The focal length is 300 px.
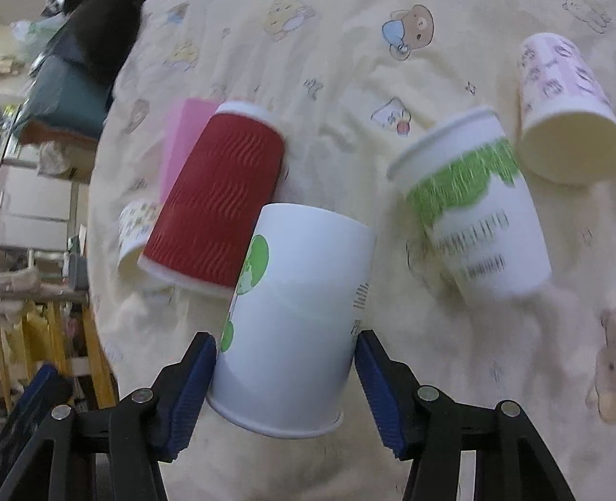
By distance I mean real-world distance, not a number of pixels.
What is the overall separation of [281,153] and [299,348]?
16.0 cm

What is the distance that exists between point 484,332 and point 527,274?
5.6cm

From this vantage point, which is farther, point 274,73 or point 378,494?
point 274,73

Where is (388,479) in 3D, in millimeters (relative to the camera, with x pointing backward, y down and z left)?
(-151, 153, -58)

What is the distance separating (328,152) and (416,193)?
0.320 ft

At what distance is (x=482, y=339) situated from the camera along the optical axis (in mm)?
146

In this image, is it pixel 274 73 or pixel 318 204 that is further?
pixel 274 73

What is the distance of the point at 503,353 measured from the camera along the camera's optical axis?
0.138 meters

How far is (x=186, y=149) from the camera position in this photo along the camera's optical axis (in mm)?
221

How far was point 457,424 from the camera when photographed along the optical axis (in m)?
0.061

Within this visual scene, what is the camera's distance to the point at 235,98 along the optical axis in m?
0.261

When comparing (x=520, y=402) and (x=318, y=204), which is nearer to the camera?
(x=520, y=402)

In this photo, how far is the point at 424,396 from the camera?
0.073 meters

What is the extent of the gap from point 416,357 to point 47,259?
2540 millimetres

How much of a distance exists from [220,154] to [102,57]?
0.527 metres

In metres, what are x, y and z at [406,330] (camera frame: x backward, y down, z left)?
(-0.170, 0.048, -0.061)

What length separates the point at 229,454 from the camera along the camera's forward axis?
208mm

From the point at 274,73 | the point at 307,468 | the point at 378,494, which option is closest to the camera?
the point at 378,494

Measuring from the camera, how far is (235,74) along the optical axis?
0.865 feet

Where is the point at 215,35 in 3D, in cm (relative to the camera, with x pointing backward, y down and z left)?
(-29.0, -27.6, 11.1)

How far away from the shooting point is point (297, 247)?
0.323ft

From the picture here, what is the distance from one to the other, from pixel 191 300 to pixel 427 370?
0.215 meters

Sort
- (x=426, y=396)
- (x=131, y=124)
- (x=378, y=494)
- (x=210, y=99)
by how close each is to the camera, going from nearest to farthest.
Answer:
(x=426, y=396), (x=378, y=494), (x=210, y=99), (x=131, y=124)
